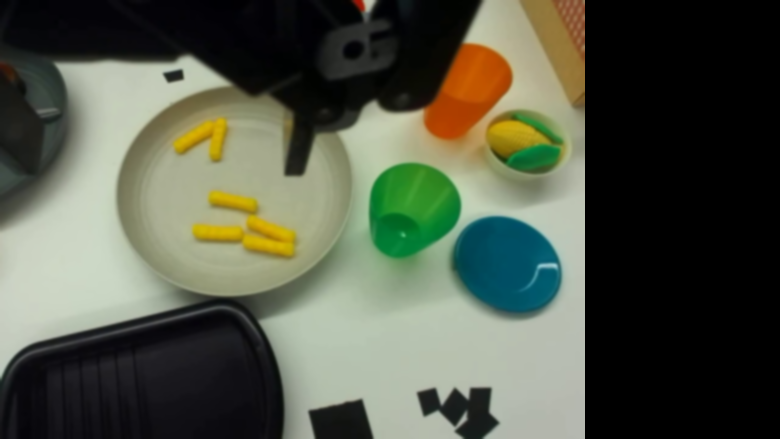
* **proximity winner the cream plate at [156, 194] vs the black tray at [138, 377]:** black tray
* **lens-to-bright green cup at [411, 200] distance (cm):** 45.6
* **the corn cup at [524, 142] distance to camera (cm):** 45.1
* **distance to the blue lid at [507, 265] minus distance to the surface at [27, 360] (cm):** 6.6
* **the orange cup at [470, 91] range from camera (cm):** 46.1
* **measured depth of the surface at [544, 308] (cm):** 43.9
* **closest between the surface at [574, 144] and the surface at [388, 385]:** surface at [388, 385]
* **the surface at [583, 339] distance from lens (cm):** 42.7
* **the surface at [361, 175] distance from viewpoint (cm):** 50.3
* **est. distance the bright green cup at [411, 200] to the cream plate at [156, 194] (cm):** 26.8
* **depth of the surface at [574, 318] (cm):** 43.5
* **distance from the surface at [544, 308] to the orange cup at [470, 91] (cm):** 21.9
